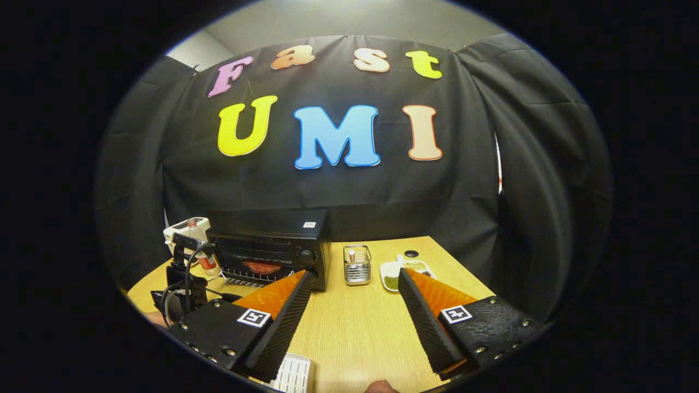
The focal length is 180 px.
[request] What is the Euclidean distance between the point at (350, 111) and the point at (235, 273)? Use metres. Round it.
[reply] Straight line: 0.79m.
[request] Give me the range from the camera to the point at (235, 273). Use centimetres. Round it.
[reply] About 37cm.
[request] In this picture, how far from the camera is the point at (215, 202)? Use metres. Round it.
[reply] Maybe 0.70m.
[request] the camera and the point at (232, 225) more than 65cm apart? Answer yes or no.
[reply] No.
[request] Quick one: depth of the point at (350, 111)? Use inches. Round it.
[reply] The point at (350, 111) sits about 26in away.
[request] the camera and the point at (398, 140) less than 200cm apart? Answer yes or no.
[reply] Yes.
